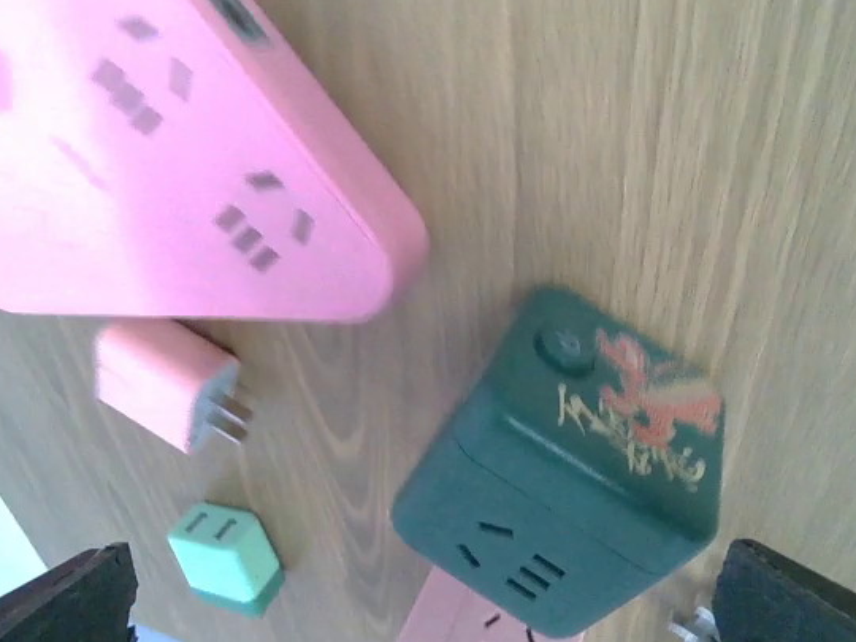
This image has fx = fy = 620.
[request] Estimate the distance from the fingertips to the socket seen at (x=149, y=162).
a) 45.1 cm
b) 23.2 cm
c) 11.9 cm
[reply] c
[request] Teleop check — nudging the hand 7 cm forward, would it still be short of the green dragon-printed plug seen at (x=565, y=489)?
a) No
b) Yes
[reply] a
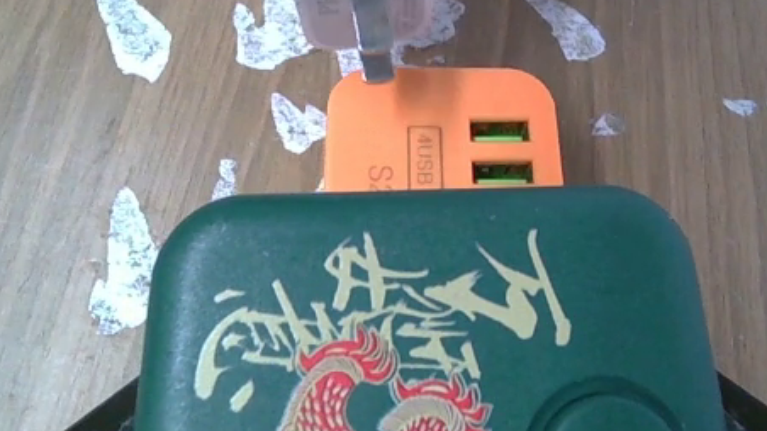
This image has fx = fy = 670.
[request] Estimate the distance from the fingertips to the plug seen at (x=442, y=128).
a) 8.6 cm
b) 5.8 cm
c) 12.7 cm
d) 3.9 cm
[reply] b
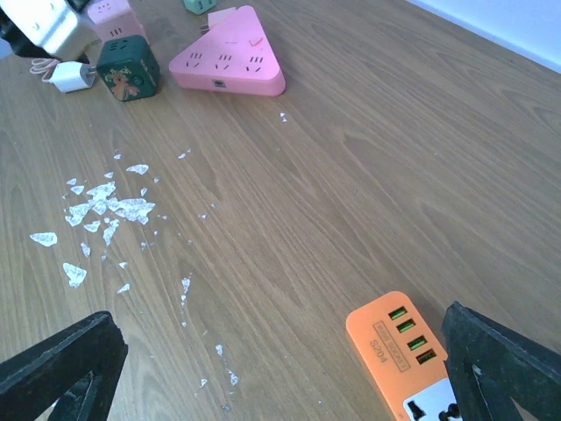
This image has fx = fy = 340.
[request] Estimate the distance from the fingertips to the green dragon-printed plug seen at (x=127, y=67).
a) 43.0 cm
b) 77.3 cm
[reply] a
